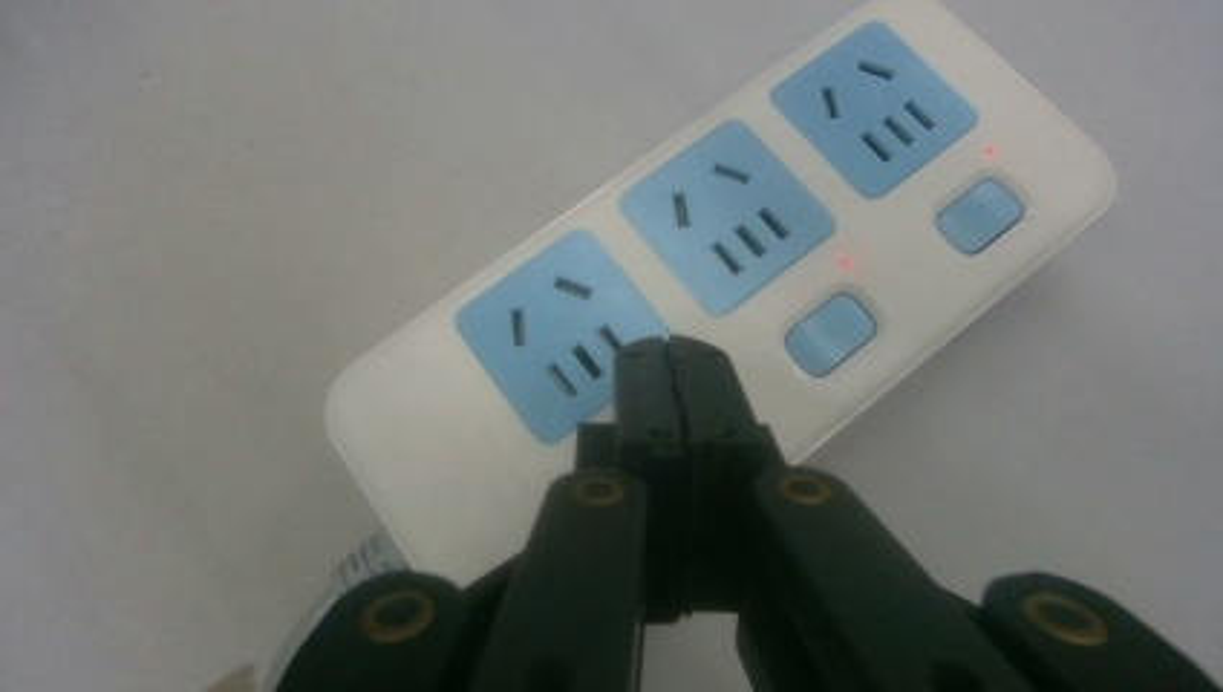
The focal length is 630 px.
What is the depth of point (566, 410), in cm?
12.2
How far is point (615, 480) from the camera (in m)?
0.07
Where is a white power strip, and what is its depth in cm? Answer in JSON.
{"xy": [924, 160], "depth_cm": 13.3}
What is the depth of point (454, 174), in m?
0.17
